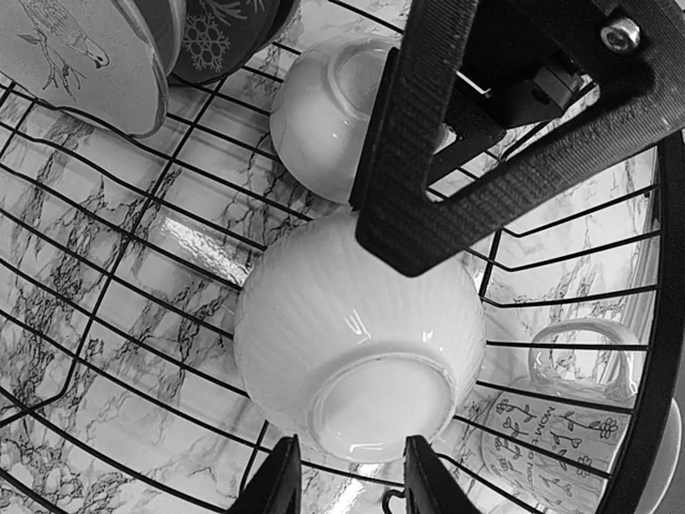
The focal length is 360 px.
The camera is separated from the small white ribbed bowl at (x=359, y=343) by eleven centimetres.
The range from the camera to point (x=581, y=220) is twenty-nine centimetres.
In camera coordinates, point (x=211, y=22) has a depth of fifteen centimetres.
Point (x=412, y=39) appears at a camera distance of five centimetres.
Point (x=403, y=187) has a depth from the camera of six centimetres.
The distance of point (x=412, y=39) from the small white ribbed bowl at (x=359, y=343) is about nine centimetres.
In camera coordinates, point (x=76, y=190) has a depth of twenty centimetres.
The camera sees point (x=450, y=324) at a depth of twelve centimetres.
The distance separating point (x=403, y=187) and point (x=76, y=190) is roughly twenty-four centimetres.
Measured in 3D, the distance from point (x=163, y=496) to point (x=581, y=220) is forty centimetres.
